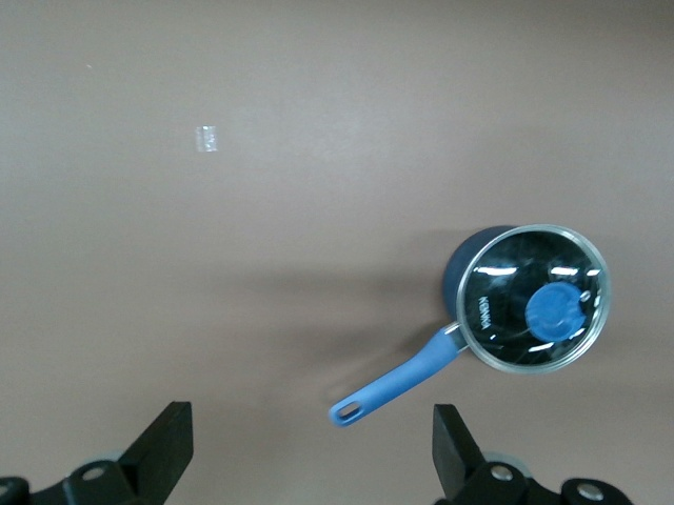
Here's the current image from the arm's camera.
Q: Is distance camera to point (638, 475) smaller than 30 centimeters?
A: Nope.
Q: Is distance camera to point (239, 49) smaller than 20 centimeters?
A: Nope.
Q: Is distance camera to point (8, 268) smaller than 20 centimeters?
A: Nope.
